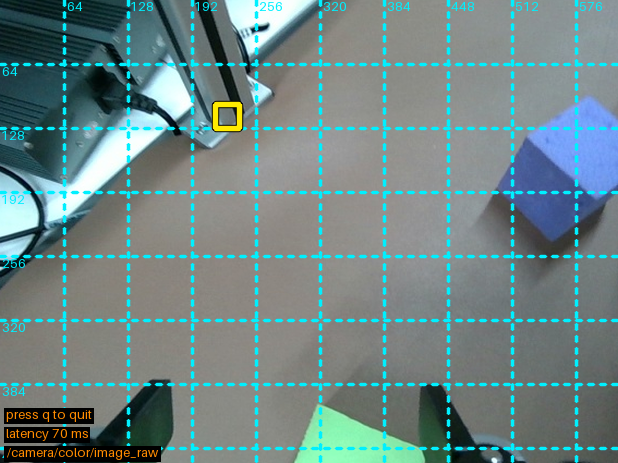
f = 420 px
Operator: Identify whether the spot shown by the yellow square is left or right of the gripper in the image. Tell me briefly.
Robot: My answer: left.
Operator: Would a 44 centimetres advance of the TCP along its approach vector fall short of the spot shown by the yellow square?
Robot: No.
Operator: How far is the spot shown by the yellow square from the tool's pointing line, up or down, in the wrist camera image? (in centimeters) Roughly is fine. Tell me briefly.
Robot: Should be 15 centimetres up.
